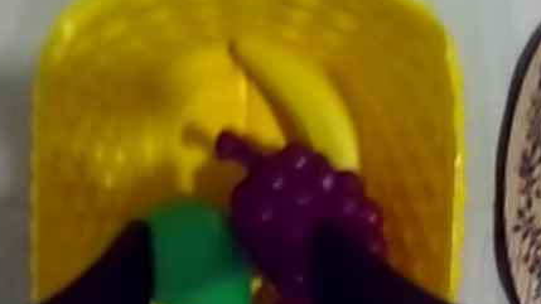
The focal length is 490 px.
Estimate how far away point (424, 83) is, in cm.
21.9
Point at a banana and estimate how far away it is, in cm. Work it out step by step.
Position in the image: (290, 81)
Opposite edges: (254, 38), (359, 159)
Apparent size = √((359 − 254)² + (159 − 38)²) = 160 px
Real size ≈ 9.6 cm
Distance from the camera = focal length × real size / apparent size = 490 × 9.6 / 160 = 29.4 cm
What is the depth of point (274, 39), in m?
0.29
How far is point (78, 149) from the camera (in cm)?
23.7
